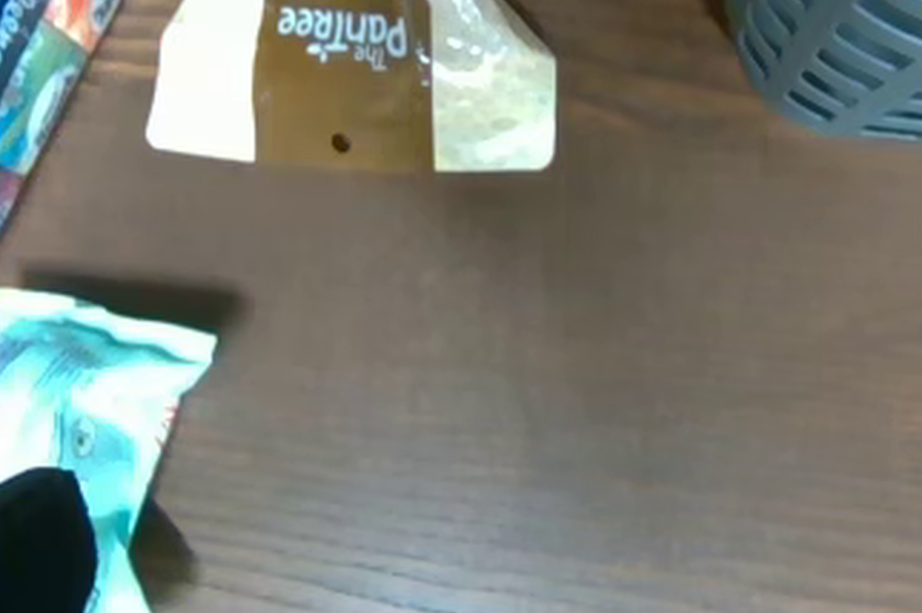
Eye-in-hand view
> Which word, left or right, makes 'the teal packet at (x=101, y=368) is not to the ___ of the gripper' true from the camera's view?
right
> From the camera's view, can you rule out the teal packet at (x=101, y=368) being to the right of the beige snack packet at (x=353, y=61)?
yes
> If the gripper sweeps from the far left of the camera view to the far right, does it pass the beige snack packet at (x=353, y=61) after or before passing its current position?
before
